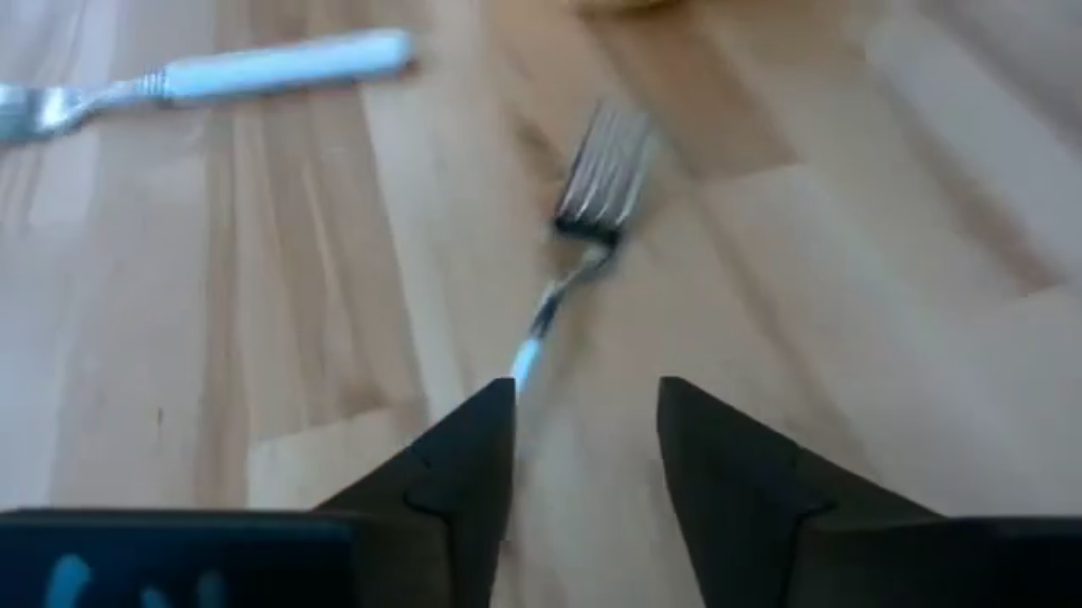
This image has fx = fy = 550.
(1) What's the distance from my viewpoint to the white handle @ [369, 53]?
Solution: 19.7 centimeters
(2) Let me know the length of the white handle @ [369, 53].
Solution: 8.7 centimeters
